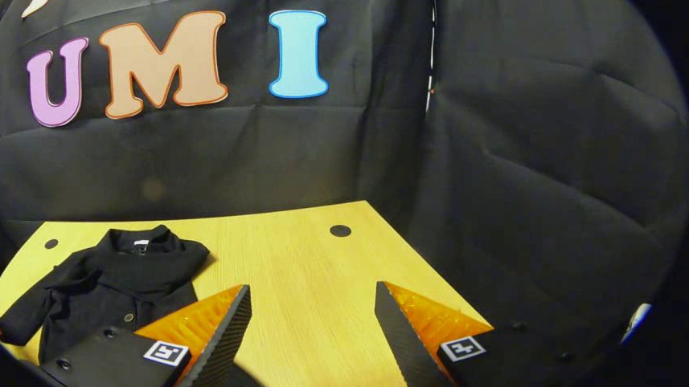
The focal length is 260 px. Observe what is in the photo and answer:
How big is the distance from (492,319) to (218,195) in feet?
3.325

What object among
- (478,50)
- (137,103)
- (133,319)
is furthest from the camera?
(478,50)

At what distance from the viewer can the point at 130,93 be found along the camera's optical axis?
1.506ft

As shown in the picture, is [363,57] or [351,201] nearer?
[363,57]

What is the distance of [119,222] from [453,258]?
1.088 meters

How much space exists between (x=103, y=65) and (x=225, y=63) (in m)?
0.358

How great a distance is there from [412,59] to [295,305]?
823mm

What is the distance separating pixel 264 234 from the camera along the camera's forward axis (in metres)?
0.592

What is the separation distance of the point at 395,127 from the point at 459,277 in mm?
635

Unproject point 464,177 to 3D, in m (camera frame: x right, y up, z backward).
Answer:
(0.388, 0.059, -0.793)

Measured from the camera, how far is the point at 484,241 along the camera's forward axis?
765 millimetres

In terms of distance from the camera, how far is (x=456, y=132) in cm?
77.8

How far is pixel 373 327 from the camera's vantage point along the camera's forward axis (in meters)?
0.364

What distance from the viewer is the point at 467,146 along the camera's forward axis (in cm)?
75.7

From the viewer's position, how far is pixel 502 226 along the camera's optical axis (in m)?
0.704

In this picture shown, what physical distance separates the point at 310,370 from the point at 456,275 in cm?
75.1

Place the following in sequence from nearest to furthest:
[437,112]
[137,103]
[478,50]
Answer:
[137,103] < [478,50] < [437,112]

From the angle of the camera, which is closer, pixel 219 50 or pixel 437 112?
pixel 219 50

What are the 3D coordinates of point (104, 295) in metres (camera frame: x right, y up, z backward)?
(-0.412, -0.212, -0.285)

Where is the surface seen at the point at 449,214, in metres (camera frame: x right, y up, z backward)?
(0.368, -0.081, -0.868)

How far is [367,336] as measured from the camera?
1.128 feet

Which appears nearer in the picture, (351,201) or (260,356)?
(260,356)

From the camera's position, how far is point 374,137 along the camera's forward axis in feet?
2.561
